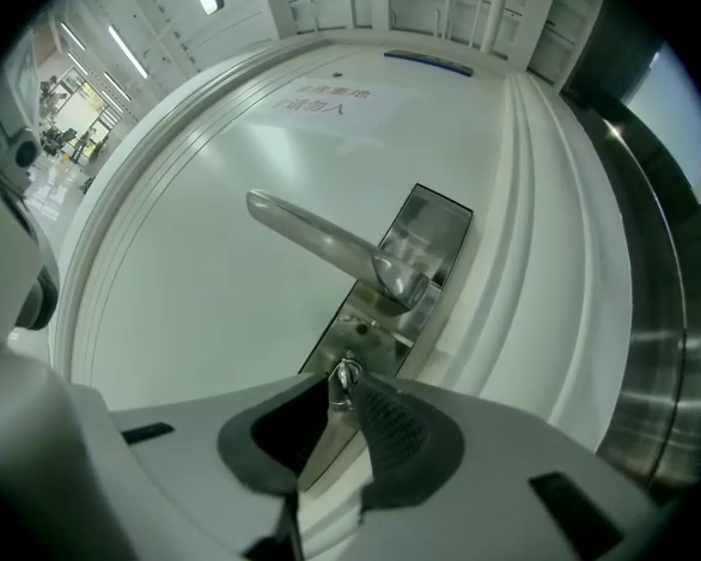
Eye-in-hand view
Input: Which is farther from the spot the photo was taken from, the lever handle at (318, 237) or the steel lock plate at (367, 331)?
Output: The steel lock plate is farther.
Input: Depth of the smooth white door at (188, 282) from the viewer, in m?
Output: About 0.18 metres.
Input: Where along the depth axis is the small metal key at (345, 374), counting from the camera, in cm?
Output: 13 centimetres from the camera.
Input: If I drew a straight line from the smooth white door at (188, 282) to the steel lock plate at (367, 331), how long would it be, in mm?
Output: Estimated: 220 millimetres.
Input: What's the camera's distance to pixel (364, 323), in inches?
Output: I'd say 5 inches.
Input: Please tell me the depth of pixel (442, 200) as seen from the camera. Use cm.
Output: Close to 18 centimetres.
